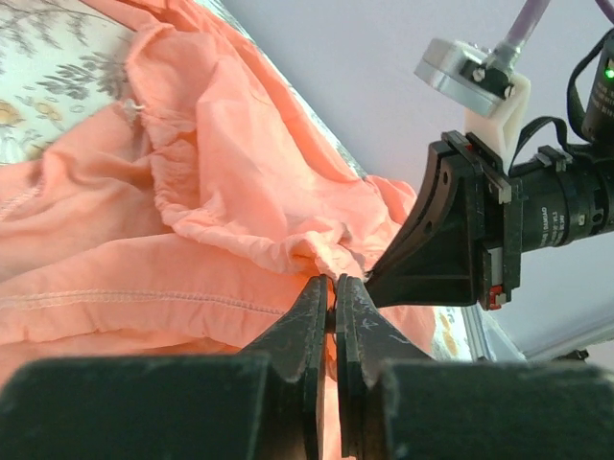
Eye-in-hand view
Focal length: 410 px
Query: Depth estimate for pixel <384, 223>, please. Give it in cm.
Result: 49.1 centimeters, roughly.
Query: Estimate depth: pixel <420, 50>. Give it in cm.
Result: I'd estimate 61.7 centimeters.
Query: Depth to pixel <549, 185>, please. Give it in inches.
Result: I'd say 8.8 inches.
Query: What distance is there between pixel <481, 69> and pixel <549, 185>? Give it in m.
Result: Straight line: 0.081 meters.
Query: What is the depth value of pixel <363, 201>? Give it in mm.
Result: 477 millimeters.
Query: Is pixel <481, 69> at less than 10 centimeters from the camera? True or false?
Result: false
